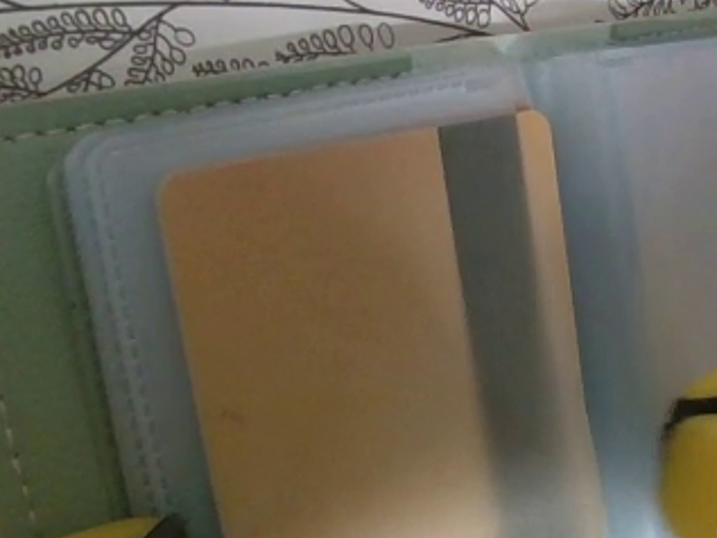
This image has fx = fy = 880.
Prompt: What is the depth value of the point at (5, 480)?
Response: Approximately 9.2 centimetres

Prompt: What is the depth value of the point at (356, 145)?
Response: Approximately 10.2 centimetres

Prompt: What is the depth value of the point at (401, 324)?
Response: Approximately 10.6 centimetres

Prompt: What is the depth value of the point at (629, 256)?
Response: Approximately 13.2 centimetres

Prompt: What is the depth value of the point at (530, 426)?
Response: Approximately 11.9 centimetres

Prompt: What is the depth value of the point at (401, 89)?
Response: Approximately 11.0 centimetres

